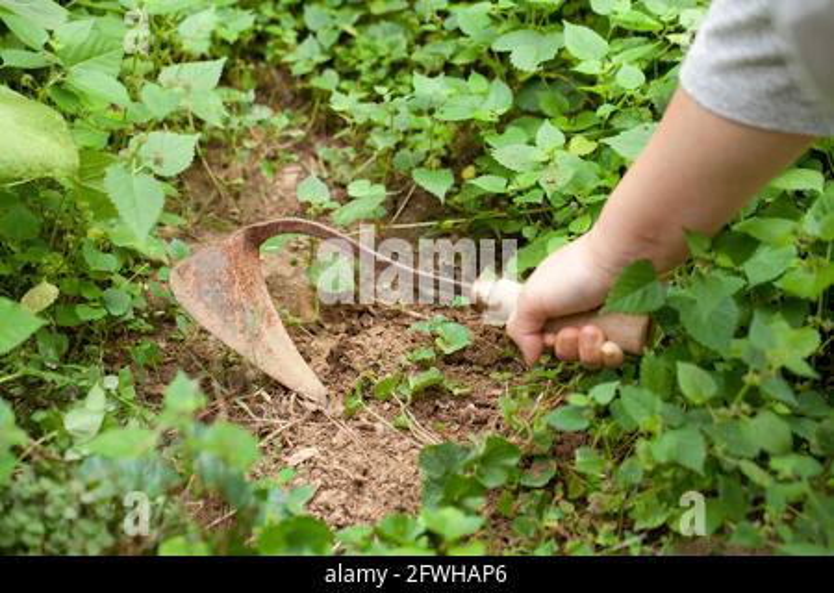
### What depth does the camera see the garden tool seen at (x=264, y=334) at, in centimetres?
121.8 centimetres

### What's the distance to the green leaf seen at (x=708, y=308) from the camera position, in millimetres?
1051 millimetres

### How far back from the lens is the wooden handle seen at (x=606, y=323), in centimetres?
110.9 centimetres

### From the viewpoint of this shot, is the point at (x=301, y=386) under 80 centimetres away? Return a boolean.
False

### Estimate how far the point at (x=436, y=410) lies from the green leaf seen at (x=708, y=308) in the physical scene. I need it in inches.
8.8 inches

